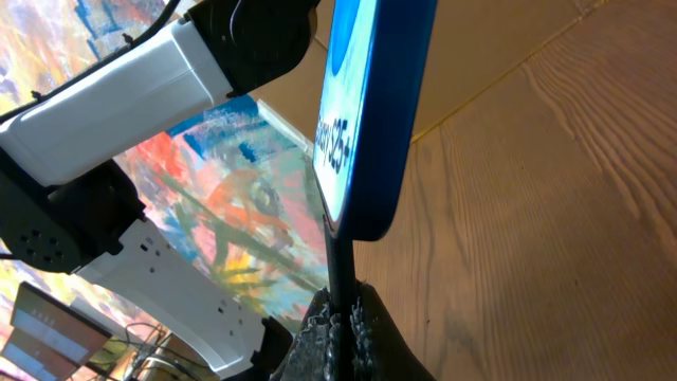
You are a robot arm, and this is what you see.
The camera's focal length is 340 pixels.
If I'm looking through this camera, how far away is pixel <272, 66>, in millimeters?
about 214 mm

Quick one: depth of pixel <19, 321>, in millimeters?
about 1365 mm

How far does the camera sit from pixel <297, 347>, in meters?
about 0.07 m

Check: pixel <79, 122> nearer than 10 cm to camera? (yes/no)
no

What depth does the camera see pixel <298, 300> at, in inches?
about 53 in

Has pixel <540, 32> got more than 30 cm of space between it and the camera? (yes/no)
yes

